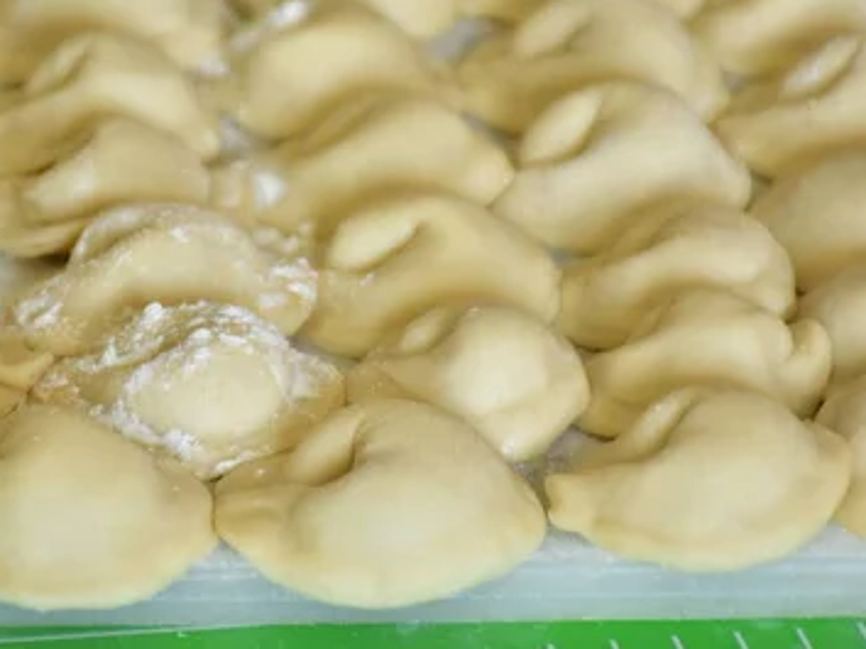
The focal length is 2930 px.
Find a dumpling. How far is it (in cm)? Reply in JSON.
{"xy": [382, 510], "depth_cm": 56.3}
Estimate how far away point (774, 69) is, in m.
0.72
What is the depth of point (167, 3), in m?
0.72
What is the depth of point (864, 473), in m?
0.58
